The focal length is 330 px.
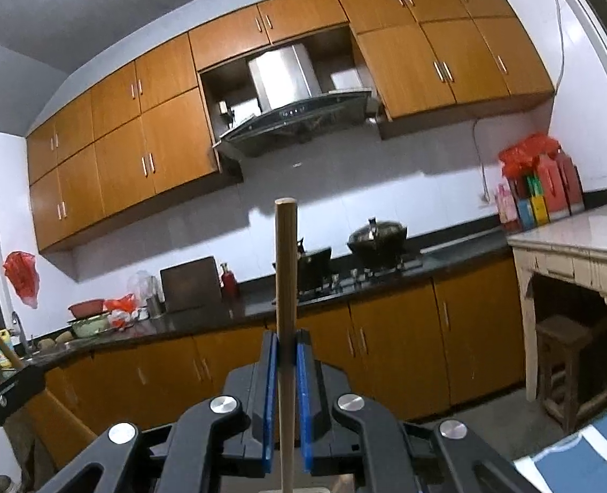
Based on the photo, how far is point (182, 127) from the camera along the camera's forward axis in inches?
65.77

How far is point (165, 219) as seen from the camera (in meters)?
2.121

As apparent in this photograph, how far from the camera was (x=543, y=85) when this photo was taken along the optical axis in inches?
54.04

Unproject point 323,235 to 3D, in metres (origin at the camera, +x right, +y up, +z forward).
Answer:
(0.116, 0.064, 1.959)

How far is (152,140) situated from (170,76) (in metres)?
0.414

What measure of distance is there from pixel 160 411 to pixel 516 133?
2.769 meters

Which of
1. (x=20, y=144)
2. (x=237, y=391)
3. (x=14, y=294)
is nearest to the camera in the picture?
(x=237, y=391)

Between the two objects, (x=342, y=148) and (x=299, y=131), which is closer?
(x=299, y=131)

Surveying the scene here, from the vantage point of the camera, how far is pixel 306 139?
1913 millimetres

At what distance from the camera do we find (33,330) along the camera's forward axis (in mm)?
1686

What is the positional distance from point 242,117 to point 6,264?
74.82 inches

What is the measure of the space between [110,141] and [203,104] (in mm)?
679

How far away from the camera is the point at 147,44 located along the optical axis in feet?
5.630

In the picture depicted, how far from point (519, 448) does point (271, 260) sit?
5.524 ft

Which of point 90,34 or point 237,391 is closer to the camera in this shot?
point 237,391

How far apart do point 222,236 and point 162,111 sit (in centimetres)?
87.1

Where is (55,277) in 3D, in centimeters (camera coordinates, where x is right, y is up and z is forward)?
(-193.7, -22.9, 205.0)

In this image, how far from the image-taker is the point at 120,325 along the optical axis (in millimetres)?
1944

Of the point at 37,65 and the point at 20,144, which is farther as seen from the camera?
the point at 20,144

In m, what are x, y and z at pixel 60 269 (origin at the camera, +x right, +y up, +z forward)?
(-1.945, -0.170, 2.126)

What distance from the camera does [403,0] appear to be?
1.459m

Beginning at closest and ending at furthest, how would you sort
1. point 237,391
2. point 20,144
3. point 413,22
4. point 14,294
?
point 237,391, point 413,22, point 14,294, point 20,144

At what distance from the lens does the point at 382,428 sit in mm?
67
